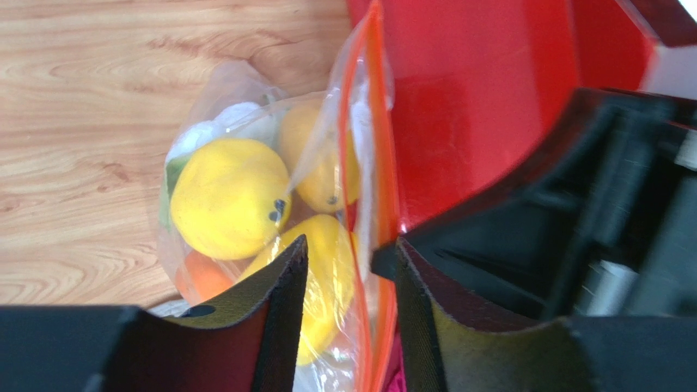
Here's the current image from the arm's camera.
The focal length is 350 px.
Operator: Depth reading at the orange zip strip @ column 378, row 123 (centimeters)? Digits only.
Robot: 17.6
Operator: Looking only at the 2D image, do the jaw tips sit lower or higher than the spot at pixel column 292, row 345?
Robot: higher
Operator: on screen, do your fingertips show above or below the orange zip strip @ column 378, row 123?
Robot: below
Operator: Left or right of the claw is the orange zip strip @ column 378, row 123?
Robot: right
